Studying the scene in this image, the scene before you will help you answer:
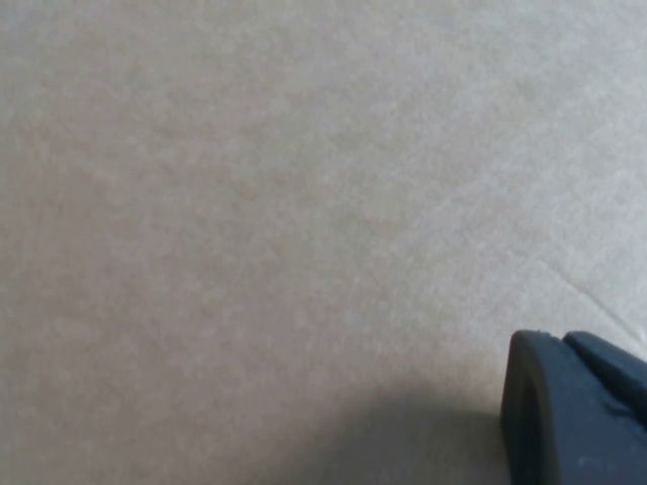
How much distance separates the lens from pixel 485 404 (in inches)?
4.48

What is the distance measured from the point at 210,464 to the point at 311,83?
3.44 inches

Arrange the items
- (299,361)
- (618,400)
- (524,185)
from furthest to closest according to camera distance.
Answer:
(524,185)
(299,361)
(618,400)

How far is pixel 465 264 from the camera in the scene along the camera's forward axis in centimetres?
12.7

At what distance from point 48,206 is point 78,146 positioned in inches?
0.60

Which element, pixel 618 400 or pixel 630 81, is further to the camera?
pixel 630 81

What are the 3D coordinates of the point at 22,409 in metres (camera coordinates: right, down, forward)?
(-0.049, 0.026, 0.102)

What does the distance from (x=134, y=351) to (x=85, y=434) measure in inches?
0.62

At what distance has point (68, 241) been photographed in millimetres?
117

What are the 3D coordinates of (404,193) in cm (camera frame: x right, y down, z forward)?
(1.9, -1.2, 13.3)

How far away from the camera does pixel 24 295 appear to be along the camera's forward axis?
0.364ft

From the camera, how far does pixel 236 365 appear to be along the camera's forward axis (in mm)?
110

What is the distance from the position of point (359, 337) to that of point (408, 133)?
5.2 cm

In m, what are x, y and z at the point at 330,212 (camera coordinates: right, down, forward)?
(0.003, -0.008, 0.128)

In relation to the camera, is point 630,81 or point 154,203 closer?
point 154,203

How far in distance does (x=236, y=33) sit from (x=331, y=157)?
4.1 cm

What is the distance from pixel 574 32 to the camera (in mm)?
166

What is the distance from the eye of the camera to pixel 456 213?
13.3 centimetres

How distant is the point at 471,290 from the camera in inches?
4.90

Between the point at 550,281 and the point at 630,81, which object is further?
the point at 630,81

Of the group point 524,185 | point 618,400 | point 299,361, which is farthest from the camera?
point 524,185

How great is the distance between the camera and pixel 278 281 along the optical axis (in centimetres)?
11.9

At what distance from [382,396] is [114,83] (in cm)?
8.8
